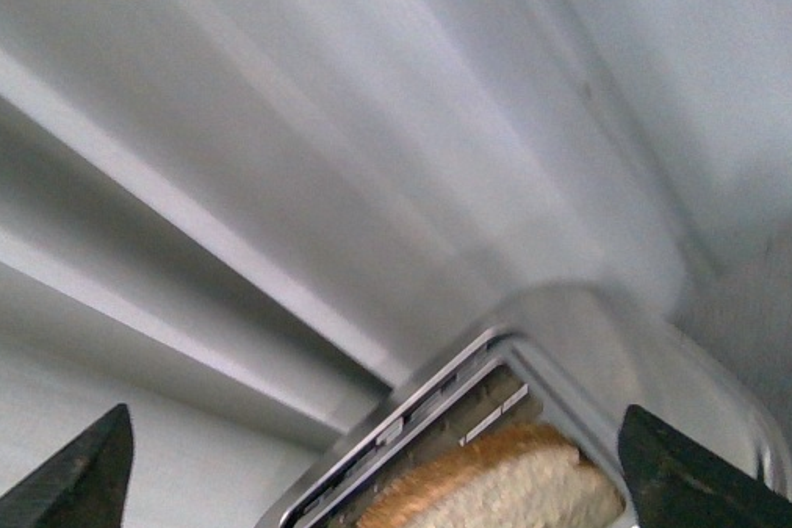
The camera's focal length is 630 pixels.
<question>Does the bread lie closer than 11 centimetres to the tips of the claw? Answer in JSON.</question>
<answer>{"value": false}</answer>
<question>How far laterally do the gripper fingers have to travel to be aligned with the toaster in centimetres? A rough figure will do. Answer in JSON. Use signs: + is left.</question>
<answer>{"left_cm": -10}</answer>
<question>how far forward must the claw go to be level with the toaster
I need it in centimetres. A rough figure will do. Answer in JSON.</question>
<answer>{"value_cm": 15}</answer>
